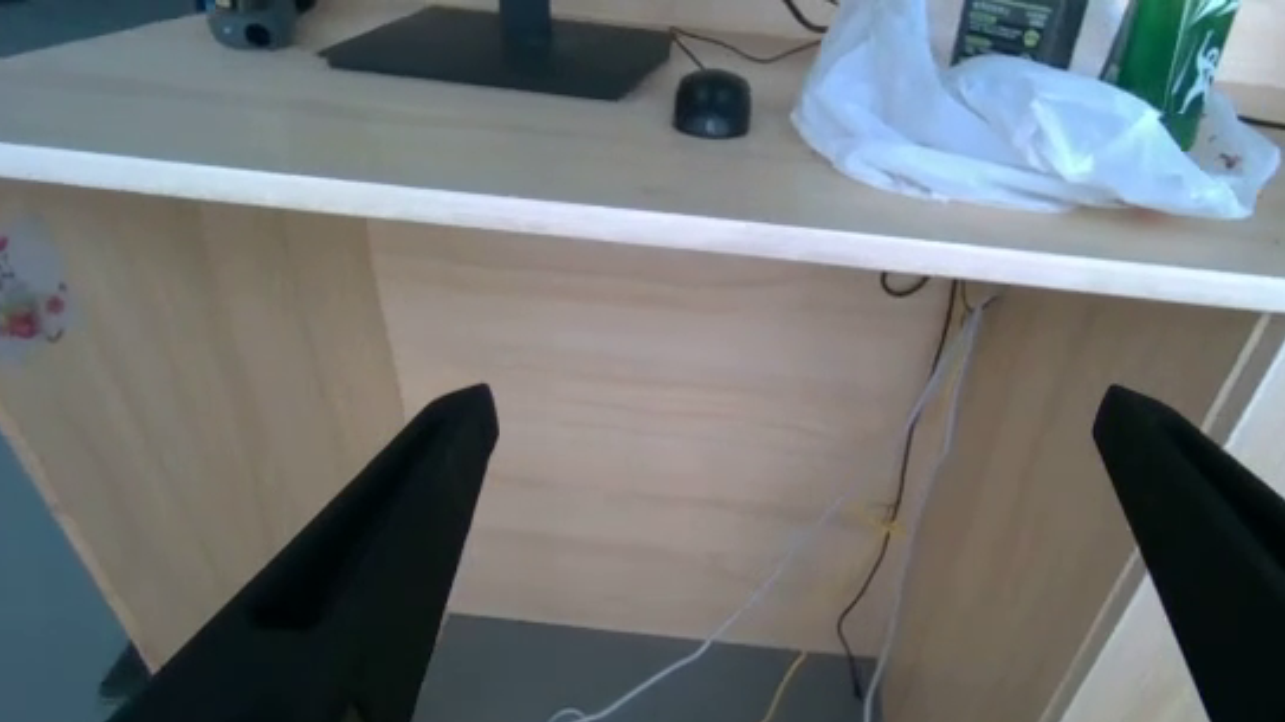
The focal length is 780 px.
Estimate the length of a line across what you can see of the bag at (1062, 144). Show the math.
True size ~ 25.5 cm
Endpoints: (813, 67), (1253, 204)
Apparent size = sqrt((1253 - 813)**2 + (204 - 67)**2) = 461 px
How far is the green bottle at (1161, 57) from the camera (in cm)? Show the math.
True size ~ 5.7 cm
Endpoints: (1115, 42), (1211, 74)
Apparent size = sqrt((1211 - 1115)**2 + (74 - 42)**2) = 101 px
Depth = focal length * true size / apparent size = 780 * 5.7 / 101 = 44.0 cm
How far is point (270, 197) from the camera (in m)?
0.40
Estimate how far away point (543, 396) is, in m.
1.00
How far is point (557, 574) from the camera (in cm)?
121.5
